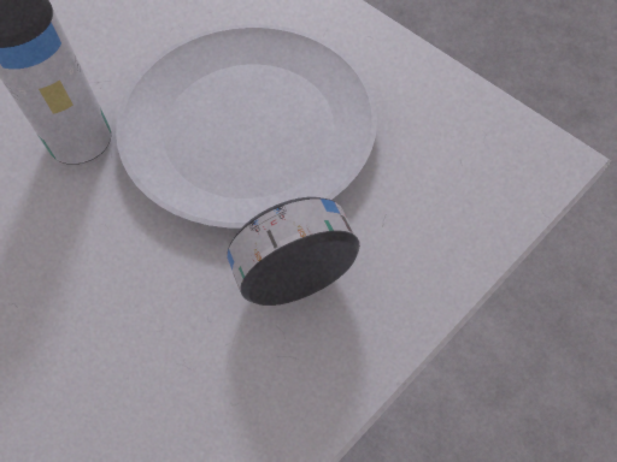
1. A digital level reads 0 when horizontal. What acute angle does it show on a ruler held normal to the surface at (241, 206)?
About 68°
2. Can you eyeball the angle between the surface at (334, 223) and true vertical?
About 52°
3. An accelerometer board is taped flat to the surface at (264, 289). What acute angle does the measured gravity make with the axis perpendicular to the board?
About 90°
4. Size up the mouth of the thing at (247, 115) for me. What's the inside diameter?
About 20.5 cm
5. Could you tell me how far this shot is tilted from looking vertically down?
About 29°
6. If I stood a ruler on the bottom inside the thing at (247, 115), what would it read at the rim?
About 1.5 cm
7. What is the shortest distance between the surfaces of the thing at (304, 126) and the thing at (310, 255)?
About 2.1 cm
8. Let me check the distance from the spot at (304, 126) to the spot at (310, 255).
About 16.8 cm
